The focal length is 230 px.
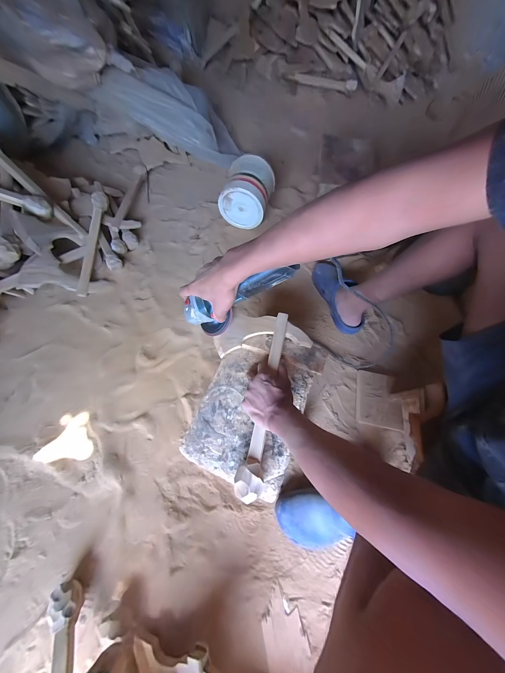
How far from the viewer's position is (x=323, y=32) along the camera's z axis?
1096 mm

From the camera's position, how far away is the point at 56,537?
50.2 cm

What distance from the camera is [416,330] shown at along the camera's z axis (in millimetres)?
749

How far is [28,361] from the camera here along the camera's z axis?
2.216 feet

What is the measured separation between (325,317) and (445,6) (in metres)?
1.780

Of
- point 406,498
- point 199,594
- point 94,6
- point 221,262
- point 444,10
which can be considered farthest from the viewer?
point 444,10

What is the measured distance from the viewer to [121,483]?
55.1 cm

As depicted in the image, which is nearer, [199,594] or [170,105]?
[199,594]

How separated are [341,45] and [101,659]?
2.186 metres

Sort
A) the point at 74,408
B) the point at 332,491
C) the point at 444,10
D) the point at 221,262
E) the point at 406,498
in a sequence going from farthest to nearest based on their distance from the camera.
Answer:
the point at 444,10, the point at 74,408, the point at 221,262, the point at 332,491, the point at 406,498

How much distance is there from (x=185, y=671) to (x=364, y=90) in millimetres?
2194

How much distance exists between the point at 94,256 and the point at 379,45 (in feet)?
5.812

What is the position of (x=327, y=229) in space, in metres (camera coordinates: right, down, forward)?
(0.088, -0.125, 0.267)

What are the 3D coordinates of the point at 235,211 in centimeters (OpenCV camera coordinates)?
(-6.7, -48.4, 88.4)

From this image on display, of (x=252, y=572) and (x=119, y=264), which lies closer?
(x=252, y=572)

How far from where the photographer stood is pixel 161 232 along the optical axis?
0.899 metres

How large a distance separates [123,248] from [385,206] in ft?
2.819

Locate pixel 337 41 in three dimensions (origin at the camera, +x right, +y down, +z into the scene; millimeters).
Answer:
(417, -1455, 1124)

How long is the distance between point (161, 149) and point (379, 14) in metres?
1.328

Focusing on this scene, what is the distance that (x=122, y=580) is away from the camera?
0.480 meters

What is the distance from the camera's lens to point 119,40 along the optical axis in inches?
33.74

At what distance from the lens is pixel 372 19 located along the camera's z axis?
1172 millimetres

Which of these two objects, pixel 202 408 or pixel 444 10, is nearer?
pixel 202 408
